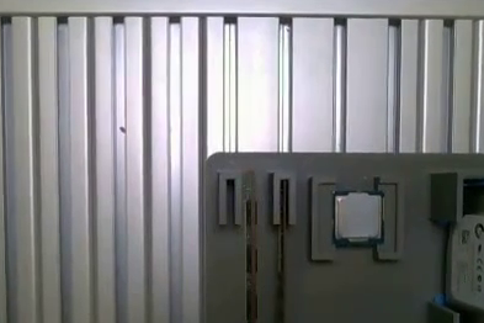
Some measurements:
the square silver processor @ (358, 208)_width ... 1.3 inches.
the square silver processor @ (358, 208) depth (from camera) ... 13.1 inches.
